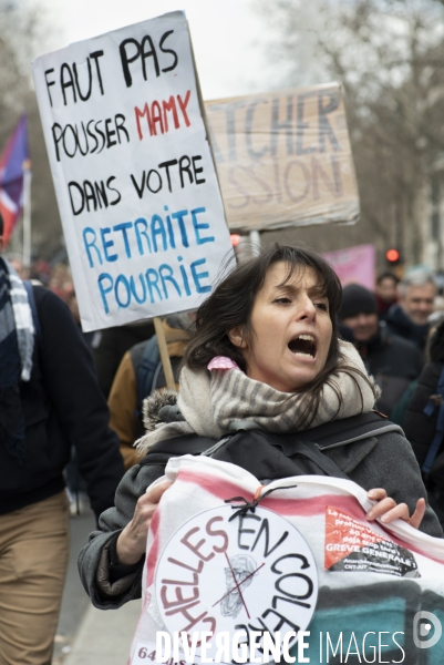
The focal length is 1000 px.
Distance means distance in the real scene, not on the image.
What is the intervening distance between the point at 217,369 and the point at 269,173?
384 cm

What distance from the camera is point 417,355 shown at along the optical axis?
629cm

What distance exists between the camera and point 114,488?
348cm

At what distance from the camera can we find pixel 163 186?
148 inches

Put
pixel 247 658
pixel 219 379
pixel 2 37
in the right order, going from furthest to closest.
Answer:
pixel 2 37 → pixel 219 379 → pixel 247 658

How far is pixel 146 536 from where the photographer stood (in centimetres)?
218

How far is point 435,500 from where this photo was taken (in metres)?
3.99

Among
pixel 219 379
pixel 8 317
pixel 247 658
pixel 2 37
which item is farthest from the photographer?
pixel 2 37

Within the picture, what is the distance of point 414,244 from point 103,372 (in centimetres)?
3222

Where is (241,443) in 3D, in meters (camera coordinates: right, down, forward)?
(0.04, 0.24, 2.13)

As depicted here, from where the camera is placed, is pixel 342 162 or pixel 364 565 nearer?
pixel 364 565

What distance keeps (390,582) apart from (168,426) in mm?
657

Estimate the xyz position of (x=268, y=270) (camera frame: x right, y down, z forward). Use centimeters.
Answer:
(11, -15, 236)

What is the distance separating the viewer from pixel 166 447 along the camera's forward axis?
2297mm

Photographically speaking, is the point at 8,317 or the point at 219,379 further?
the point at 8,317

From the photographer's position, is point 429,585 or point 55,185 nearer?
point 429,585

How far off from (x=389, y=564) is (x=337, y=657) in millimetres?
203

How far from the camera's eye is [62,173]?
3.96 meters

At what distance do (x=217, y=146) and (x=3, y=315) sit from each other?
3.05 m

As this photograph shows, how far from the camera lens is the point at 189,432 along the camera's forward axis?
7.54 ft

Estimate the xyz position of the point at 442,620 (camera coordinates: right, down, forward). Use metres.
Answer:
(0.42, 0.54, 1.88)

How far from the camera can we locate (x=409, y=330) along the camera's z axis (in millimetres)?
8109

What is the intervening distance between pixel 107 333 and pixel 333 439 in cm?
340
